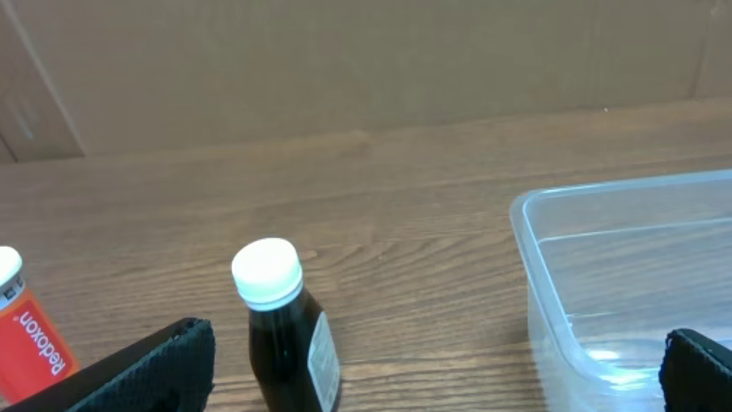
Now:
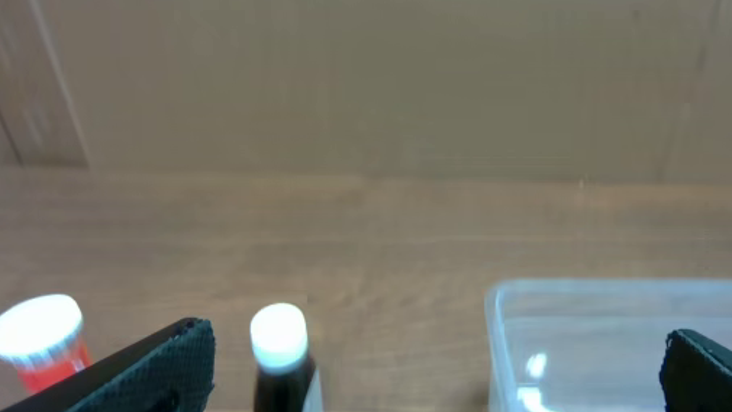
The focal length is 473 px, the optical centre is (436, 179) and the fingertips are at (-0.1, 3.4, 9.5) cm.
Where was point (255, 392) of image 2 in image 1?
[248, 342]
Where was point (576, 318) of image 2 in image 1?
[620, 224]
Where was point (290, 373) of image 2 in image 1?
[284, 313]
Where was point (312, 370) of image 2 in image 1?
[313, 311]
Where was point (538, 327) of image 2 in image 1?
[577, 240]
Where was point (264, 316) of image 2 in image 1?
[249, 253]
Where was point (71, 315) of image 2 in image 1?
[8, 263]
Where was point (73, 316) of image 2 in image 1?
[9, 265]
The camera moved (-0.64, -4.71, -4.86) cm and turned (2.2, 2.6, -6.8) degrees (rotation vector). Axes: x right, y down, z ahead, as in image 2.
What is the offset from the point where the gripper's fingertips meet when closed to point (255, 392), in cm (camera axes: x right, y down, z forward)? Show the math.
Same point in image 1: (248, 342)
Lens distortion: small
Without the rotation = (248, 342) rotated by (-2.2, -2.6, 6.8) degrees = (200, 340)
Disparity in x = 200 - 255 = -55 px
Pixels from centre = 200 - 436 = -236 px
Depth = (focal length * move right - pixels from centre * move ahead) / disparity = (473 * (-0.64) - (-236) * (-4.86)) / (-55) = (-302.72 - 1146.96) / (-55) = -1449.68 / (-55) = 26.4 cm
Right of the camera = (x - centre x) * depth / focal length = (255 - 436) * 26.4 / 473 = -10.1 cm
Down from the camera = (y - centre y) * depth / focal length = (392 - 179) * 26.4 / 473 = 11.9 cm
Offset = (right, down, depth) - fingertips = (-10.1, 11.9, 26.4) - (-0.1, 3.4, 9.5) = (-10.0, 8.5, 16.9) cm
Would the fingertips close on that exact spot? no
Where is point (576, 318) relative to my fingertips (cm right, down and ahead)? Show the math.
Same point in image 1: (620, 224)
Lens distortion: small
Without the rotation = (620, 224) rotated by (-2.2, -2.6, 6.8) degrees = (589, 262)
Disparity in y = 262 - 318 = -56 px
Pixels from centre = 262 - 179 = 83 px
Depth = (focal length * move down - pixels from centre * move ahead) / disparity = (473 * (-4.71) - 83 * (-4.86)) / (-56) = (-2227.83 - (-403.38)) / (-56) = -1824.45 / (-56) = 32.6 cm
Right of the camera = (x - centre x) * depth / focal length = (576 - 436) * 32.6 / 473 = 9.6 cm
Down from the camera = (y - centre y) * depth / focal length = (318 - 179) * 32.6 / 473 = 9.6 cm
Offset = (right, down, depth) - fingertips = (9.6, 9.6, 32.6) - (-0.1, 3.4, 9.5) = (9.7, 6.2, 23.1) cm
Would the fingertips close on that exact spot? no
